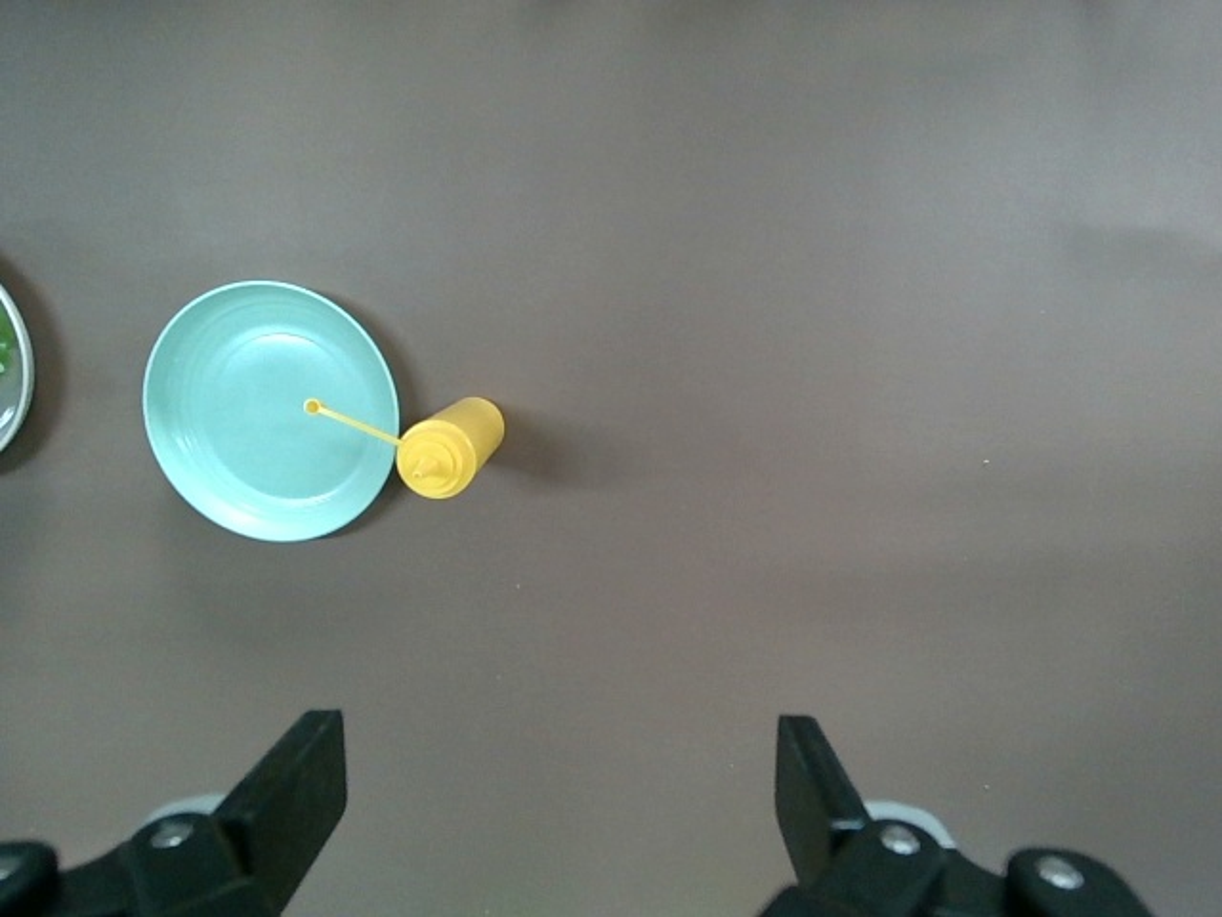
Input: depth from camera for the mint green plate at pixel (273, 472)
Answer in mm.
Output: ~583 mm.
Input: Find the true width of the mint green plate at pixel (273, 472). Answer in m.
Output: ~0.196 m.
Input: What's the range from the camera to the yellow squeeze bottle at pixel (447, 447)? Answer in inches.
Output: ~17.0 in.
